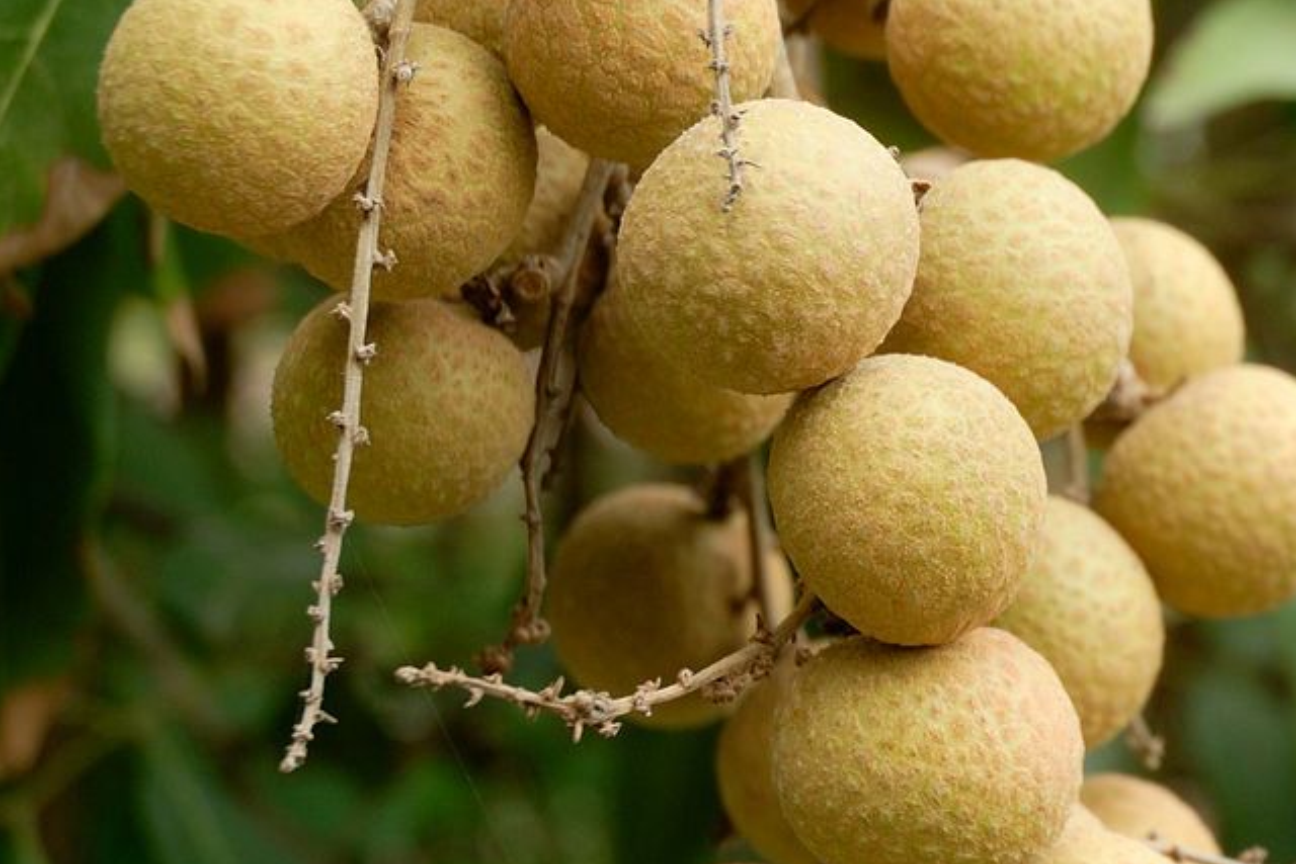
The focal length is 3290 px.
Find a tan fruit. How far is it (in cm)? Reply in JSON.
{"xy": [926, 763], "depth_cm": 25.3}
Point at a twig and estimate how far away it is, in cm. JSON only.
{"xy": [369, 191], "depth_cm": 25.6}
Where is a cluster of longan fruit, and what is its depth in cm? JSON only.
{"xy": [742, 272], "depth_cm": 25.1}
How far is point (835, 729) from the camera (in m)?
0.26
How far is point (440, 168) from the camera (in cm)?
26.4
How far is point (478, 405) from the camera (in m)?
0.27
